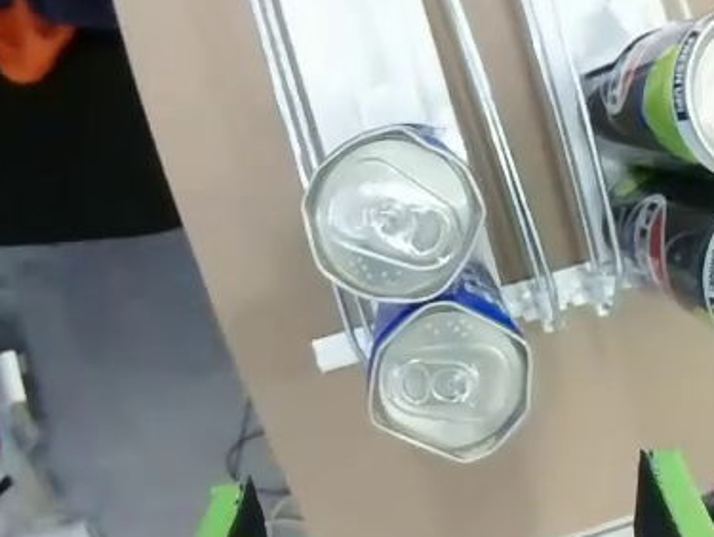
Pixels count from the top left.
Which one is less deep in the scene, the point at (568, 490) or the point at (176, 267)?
the point at (568, 490)

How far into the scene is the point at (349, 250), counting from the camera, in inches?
7.9 in

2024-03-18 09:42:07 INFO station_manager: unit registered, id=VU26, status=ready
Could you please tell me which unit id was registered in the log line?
The id is VU26.

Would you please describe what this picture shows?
Seen from above, two upright cans with silver lids and blue sides stand next to each other by some clear rails on a tan surface, with darker cans at the right and green-tipped gripper fingers at the bottom edge.

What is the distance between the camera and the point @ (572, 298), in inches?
13.2 in

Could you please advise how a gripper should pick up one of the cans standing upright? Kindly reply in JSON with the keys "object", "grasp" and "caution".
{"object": "upright can", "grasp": "come down from above and close the fingers on opposite sides of the can's body", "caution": "squeeze gently to avoid denting it, and keep clear of the pull tab and the neighbouring can"}

